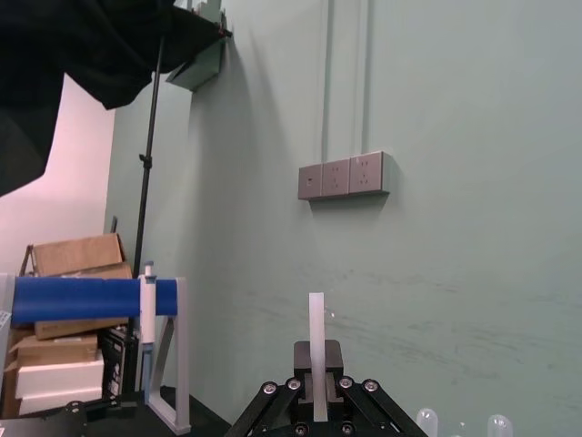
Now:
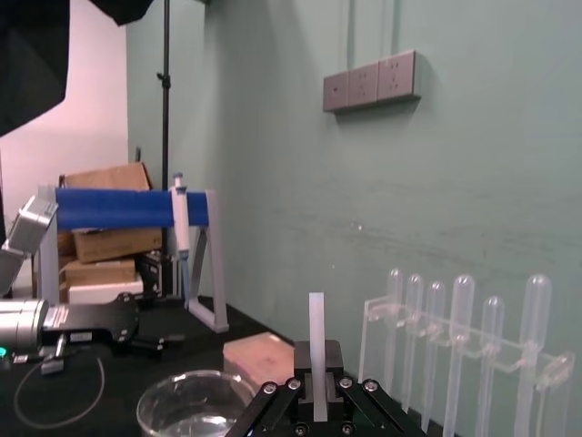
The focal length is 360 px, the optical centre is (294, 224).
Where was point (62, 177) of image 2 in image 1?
[30, 246]
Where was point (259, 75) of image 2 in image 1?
[239, 159]
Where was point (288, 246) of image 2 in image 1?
[261, 330]
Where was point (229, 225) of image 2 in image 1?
[201, 303]
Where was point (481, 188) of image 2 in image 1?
[449, 283]
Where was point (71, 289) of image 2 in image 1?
[21, 369]
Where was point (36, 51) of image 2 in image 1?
[23, 130]
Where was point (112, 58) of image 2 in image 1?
[99, 132]
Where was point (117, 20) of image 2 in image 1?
[106, 105]
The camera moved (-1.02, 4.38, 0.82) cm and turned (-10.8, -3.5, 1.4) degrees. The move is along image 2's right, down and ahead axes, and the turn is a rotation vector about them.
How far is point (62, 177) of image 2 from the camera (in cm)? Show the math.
Same point in image 1: (30, 246)
Lens distortion: small
Corrected for the turn = (30, 246) rotated by (10.8, 3.5, -1.4) degrees = (61, 184)
Disparity in y = 184 - 177 = 7 px, too small to triangulate
Estimated depth ~ 172.2 cm
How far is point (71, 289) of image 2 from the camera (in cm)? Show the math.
Same point in image 1: (21, 369)
Lens distortion: small
Corrected for the turn = (21, 369) rotated by (10.8, 3.5, -1.4) degrees = (70, 296)
Disparity in y = 296 - 289 = 7 px, too small to triangulate
Estimated depth ~ 161.5 cm
